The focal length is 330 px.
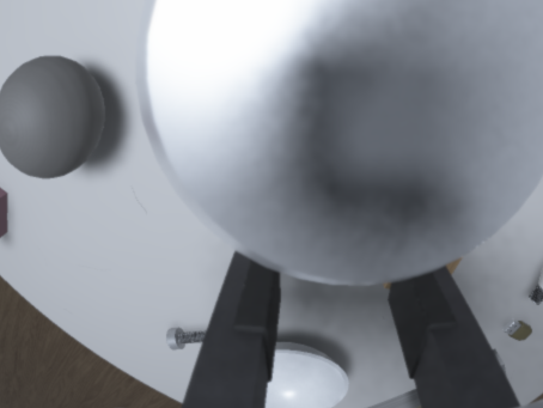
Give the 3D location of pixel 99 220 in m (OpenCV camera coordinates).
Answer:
(-0.104, 0.012, 0.181)

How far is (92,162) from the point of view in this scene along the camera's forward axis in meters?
0.165

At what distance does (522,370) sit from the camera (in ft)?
0.767

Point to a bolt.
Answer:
(182, 338)

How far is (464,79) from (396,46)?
11 mm

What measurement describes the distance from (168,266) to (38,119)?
0.374 ft

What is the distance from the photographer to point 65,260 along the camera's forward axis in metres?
0.197

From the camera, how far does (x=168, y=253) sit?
18.6cm

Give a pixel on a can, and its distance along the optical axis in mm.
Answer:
(353,77), 39 mm

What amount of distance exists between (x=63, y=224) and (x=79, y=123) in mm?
98

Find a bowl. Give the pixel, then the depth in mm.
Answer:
(303, 382), 224 mm

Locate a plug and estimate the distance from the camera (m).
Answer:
(518,329), 0.196 m

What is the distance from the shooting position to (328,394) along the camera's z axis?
21.1 cm

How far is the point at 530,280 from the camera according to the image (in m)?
0.184

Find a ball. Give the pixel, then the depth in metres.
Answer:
(49, 116), 0.106 metres

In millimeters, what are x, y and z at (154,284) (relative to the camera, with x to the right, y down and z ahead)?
(-75, 51, 197)

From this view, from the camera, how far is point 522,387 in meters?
0.249

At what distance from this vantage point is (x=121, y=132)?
15.7 centimetres

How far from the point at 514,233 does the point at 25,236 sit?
33.3 cm
